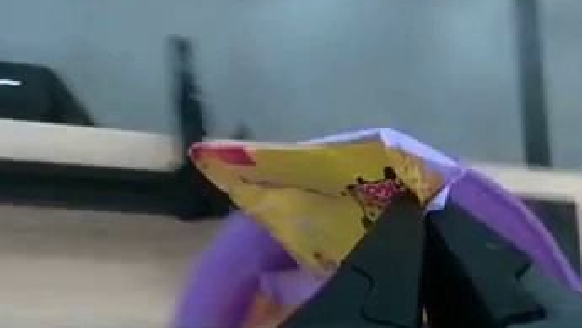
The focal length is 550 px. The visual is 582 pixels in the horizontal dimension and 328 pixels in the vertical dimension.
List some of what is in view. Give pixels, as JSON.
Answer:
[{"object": "wrapper", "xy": [373, 205]}]

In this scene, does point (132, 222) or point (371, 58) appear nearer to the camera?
point (132, 222)

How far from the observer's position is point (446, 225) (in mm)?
87

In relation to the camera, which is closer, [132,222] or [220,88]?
[132,222]

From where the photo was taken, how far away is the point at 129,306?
0.968 ft

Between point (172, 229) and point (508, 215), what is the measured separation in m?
0.177

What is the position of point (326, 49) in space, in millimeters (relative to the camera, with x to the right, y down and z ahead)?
(87, -270, 1287)

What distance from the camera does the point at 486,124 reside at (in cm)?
128.2

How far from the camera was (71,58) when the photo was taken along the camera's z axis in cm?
122.3

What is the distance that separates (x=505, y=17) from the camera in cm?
136.6

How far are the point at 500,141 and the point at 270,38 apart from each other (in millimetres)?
602

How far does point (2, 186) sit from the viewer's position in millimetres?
291

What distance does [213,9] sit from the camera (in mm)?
1285

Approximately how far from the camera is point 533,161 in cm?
127.1

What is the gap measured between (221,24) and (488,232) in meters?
1.253

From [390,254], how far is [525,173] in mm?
288

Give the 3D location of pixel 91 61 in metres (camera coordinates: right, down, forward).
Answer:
(-0.417, -0.220, 1.225)

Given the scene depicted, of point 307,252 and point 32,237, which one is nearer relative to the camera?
point 307,252
